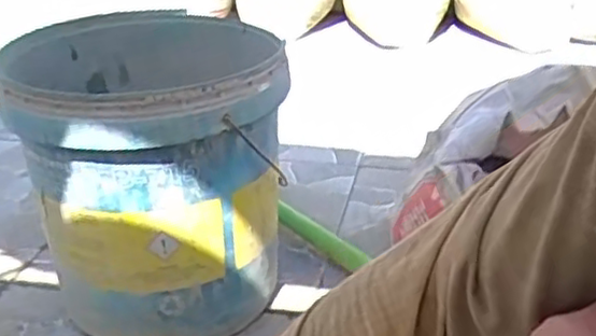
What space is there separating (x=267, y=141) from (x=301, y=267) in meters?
0.267

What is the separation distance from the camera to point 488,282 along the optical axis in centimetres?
39.7

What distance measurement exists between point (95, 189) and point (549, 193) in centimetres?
49.8

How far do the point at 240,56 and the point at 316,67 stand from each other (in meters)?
1.082

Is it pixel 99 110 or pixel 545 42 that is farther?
pixel 545 42

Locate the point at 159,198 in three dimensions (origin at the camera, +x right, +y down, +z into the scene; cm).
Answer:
(-14.0, 3.1, 74.8)

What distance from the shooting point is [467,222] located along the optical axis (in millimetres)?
421

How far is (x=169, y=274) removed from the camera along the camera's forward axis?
795 mm

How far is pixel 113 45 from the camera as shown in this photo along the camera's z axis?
3.073 feet

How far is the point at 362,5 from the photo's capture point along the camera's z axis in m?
1.853

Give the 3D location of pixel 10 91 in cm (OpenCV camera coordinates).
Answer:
(-28.4, -7.6, 73.4)

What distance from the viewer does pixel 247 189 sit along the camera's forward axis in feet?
2.636

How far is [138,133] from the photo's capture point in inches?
27.49

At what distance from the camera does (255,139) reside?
0.781m

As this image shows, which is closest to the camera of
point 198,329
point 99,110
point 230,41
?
point 99,110

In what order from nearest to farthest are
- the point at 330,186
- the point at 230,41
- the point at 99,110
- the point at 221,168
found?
the point at 99,110
the point at 221,168
the point at 230,41
the point at 330,186

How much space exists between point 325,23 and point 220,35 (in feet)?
3.218

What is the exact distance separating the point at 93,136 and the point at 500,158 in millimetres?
516

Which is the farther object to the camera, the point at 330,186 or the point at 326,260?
the point at 330,186

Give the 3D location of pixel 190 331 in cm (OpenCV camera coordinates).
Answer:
(-12.1, 18.5, 84.0)

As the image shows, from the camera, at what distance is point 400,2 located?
71.95 inches

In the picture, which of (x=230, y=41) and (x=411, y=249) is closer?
(x=411, y=249)

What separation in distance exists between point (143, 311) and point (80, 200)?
150 mm
